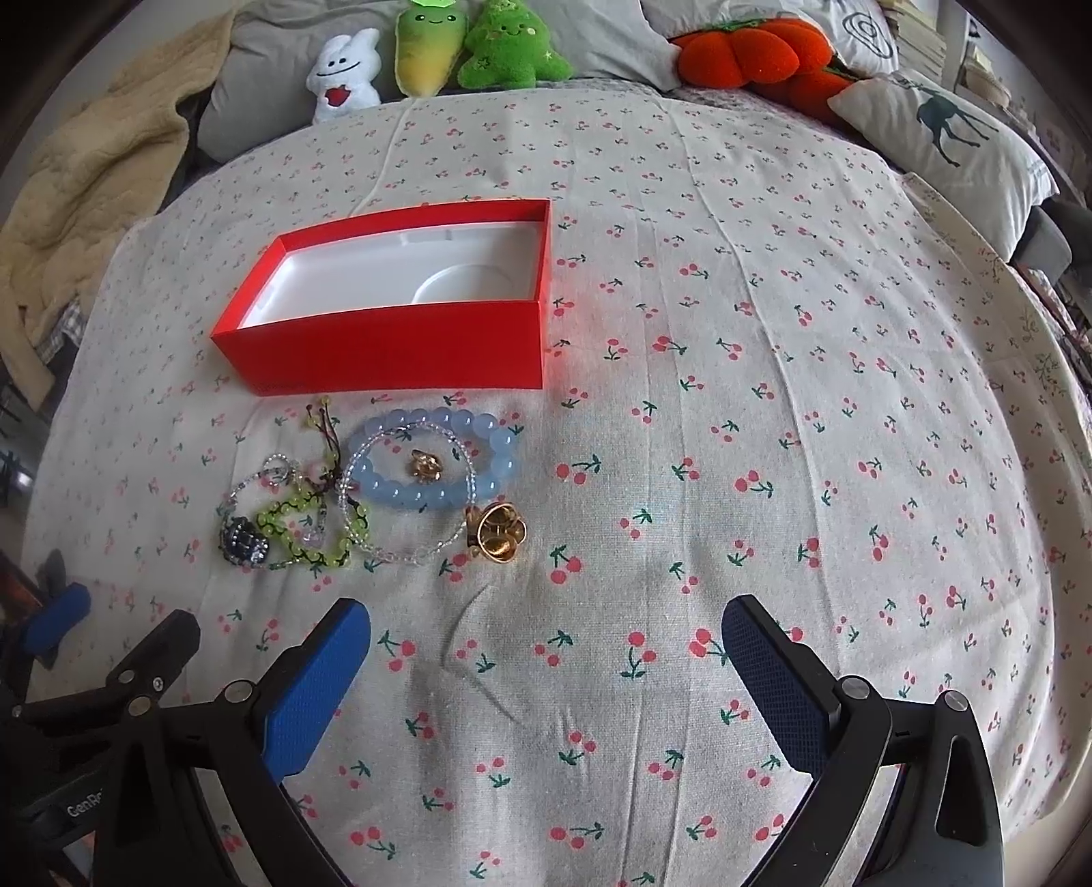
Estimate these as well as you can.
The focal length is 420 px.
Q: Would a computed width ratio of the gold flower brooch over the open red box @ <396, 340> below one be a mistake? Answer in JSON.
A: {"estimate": "no"}
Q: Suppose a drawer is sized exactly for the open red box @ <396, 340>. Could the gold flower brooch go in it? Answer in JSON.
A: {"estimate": "yes"}
